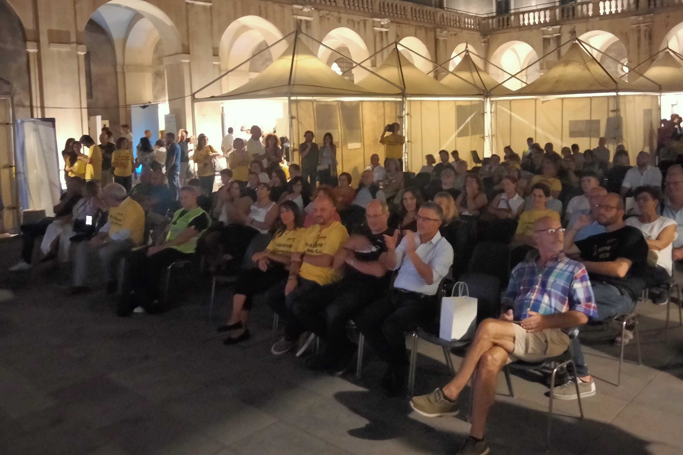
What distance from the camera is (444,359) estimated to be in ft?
14.8

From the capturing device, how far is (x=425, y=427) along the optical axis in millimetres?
3496

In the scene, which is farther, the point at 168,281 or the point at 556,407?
the point at 168,281

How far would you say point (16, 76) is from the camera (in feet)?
42.6

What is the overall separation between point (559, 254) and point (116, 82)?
18.8 metres

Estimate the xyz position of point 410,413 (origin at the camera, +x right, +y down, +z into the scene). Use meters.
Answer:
(0.39, 1.07, 3.67)

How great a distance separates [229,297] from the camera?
6.27 m

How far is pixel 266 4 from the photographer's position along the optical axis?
17.5 meters

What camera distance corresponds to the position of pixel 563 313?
11.3 ft

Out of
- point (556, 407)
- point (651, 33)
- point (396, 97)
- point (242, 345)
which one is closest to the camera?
point (556, 407)

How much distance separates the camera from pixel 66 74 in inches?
532

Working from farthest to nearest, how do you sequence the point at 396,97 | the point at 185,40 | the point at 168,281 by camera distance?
the point at 185,40 → the point at 396,97 → the point at 168,281

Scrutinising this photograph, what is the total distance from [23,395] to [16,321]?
1.82 metres

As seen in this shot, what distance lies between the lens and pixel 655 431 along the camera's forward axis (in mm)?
3365

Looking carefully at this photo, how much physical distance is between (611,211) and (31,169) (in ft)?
30.4

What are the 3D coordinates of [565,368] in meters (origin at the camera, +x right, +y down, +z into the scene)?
(1.37, 0.87, 3.93)

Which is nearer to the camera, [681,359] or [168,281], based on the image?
[681,359]

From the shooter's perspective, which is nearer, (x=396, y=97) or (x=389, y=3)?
(x=396, y=97)

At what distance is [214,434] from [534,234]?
82.6 inches

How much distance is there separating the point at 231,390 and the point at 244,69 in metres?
18.6

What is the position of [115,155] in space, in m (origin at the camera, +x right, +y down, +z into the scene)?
(-4.03, -1.29, 11.43)

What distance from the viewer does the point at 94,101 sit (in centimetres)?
1955

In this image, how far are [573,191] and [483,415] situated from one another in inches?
183
